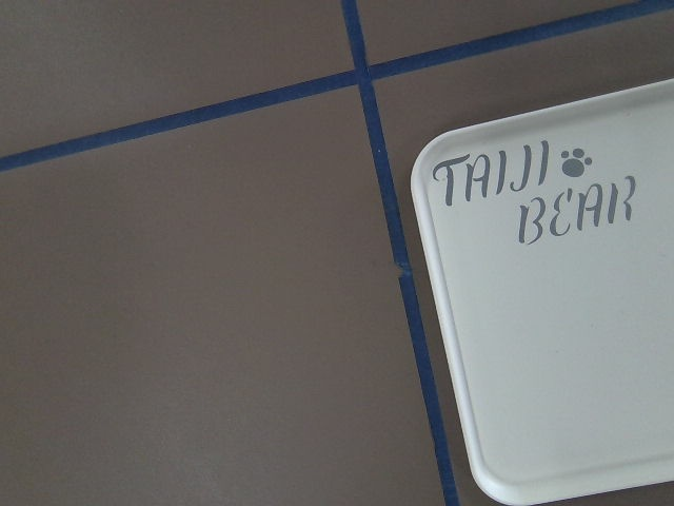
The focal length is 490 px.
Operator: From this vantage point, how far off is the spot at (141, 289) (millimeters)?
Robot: 362 mm
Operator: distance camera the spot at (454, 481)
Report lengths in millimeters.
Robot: 358 mm
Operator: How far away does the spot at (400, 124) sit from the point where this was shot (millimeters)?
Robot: 335 mm
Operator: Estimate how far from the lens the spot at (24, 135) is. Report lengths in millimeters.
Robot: 357 mm
